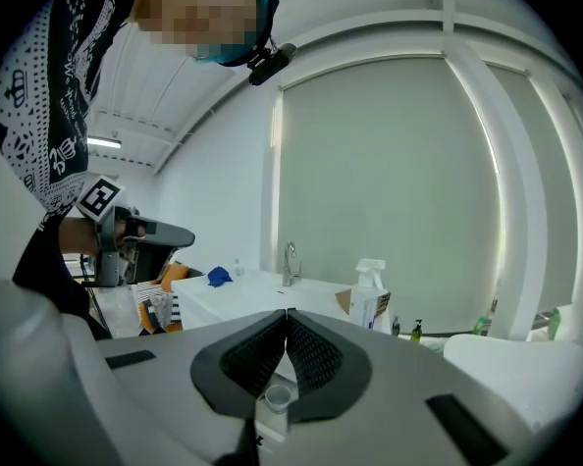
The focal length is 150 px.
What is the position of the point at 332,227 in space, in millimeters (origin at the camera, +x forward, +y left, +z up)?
(935, -265, 38)

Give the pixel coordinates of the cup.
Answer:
(278, 395)

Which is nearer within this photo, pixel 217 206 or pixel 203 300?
pixel 203 300

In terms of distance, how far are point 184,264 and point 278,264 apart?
1.471 m

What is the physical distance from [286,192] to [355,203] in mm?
526

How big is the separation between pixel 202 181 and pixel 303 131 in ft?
4.059

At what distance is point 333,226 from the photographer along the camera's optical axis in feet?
3.061

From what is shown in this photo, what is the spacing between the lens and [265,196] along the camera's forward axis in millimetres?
1052

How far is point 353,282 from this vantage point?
0.853 meters

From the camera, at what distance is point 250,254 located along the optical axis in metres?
1.041

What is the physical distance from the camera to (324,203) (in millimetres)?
965

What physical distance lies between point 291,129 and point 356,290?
1319 millimetres

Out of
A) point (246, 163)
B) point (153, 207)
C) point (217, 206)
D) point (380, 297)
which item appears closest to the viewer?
point (380, 297)

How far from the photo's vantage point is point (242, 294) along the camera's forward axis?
71.2 cm

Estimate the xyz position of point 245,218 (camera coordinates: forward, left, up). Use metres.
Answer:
(1.084, 0.348, 0.113)

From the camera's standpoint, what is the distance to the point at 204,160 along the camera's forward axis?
5.030ft

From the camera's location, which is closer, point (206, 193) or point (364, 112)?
point (364, 112)

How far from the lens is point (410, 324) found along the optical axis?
66.0cm
